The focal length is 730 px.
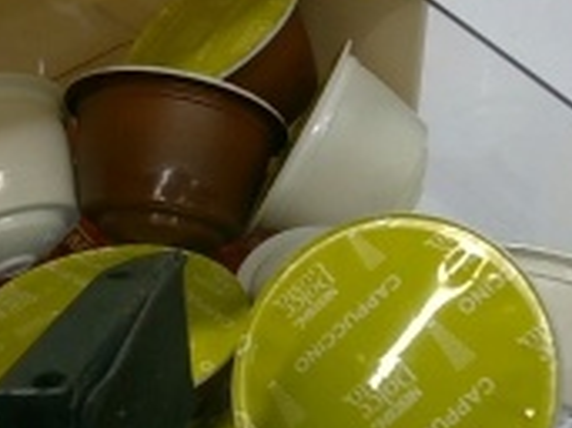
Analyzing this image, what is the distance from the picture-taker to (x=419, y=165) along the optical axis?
0.168 m

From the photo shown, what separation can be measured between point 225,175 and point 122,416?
0.093m

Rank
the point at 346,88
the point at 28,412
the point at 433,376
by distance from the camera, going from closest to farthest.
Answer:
the point at 28,412 < the point at 433,376 < the point at 346,88

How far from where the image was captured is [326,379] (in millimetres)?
111

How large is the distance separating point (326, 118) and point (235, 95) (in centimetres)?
2.1

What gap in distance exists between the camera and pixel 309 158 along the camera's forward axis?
15.5 centimetres

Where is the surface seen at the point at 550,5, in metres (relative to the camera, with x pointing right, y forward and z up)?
(0.165, 0.442, 0.130)

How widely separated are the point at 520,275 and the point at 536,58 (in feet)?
1.088

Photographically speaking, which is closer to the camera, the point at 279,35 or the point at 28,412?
the point at 28,412

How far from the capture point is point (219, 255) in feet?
0.540

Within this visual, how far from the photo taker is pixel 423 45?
173 millimetres

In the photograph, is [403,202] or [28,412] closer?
[28,412]

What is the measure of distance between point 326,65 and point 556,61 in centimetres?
25.9

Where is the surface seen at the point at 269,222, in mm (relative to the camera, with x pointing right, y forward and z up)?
(-3, 162, -2)

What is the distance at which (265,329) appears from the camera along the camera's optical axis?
4.64 inches

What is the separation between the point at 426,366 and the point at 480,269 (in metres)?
0.017

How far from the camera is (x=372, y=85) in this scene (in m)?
0.165

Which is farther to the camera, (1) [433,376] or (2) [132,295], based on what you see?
(1) [433,376]

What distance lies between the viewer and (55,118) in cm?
17.0

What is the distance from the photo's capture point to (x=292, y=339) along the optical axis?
0.380 feet

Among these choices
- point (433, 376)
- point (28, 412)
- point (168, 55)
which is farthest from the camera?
point (168, 55)

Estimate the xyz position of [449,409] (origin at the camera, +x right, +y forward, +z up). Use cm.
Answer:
(2.4, 10.4, -2.9)

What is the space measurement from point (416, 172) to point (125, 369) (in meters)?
0.106
